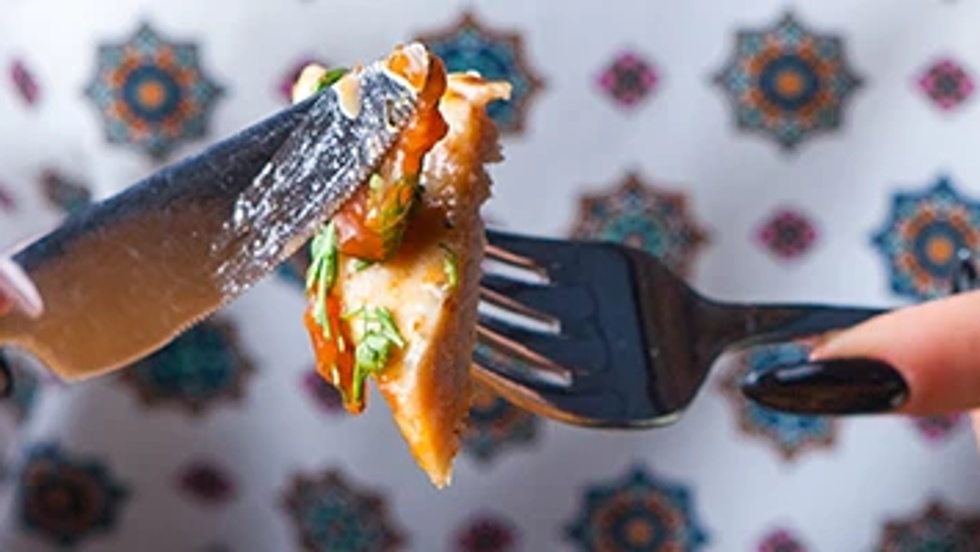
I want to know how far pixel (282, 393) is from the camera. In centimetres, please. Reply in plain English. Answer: The estimated depth of pixel (282, 393) from the camera is 50.4 centimetres.
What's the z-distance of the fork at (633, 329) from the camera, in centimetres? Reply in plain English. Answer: Looking through the camera, the fork at (633, 329) is about 37.4 centimetres away.
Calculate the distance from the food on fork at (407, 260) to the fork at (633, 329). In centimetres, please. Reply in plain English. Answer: From the food on fork at (407, 260) to the fork at (633, 329) it is 6.5 centimetres.
